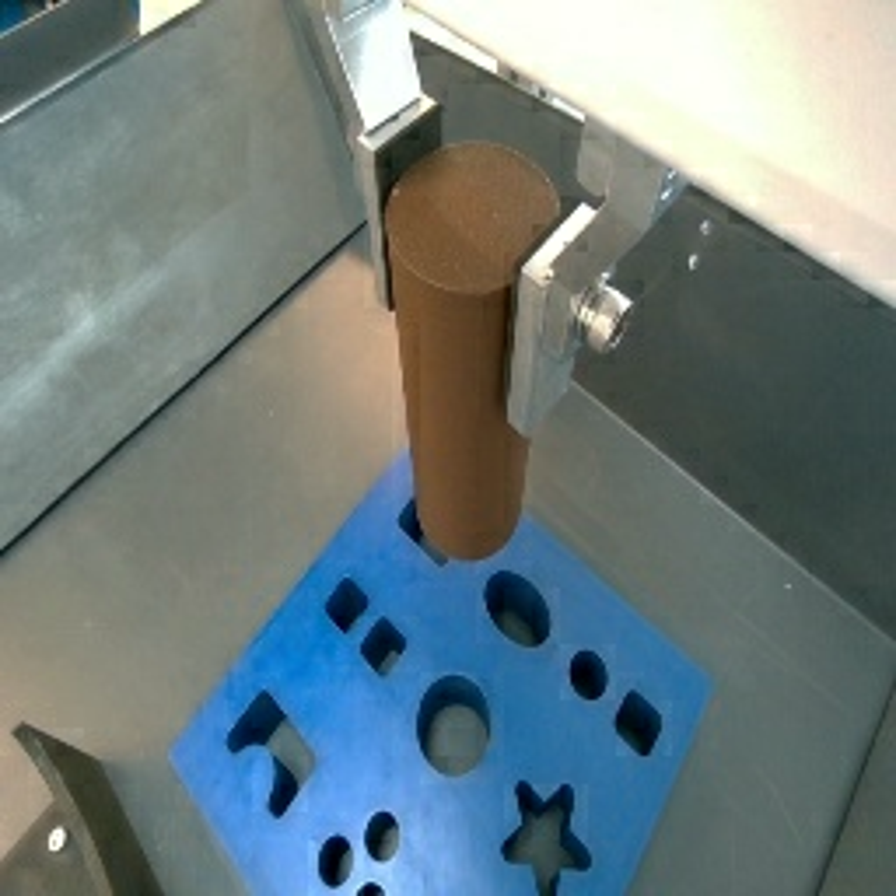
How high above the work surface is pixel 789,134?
336 mm
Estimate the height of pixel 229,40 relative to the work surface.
141 mm
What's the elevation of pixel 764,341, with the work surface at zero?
114 mm
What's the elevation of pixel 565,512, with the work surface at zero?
0 mm
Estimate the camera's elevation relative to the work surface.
376 mm
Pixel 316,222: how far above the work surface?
21 mm
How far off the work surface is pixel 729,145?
333 mm
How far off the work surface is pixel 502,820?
50 mm
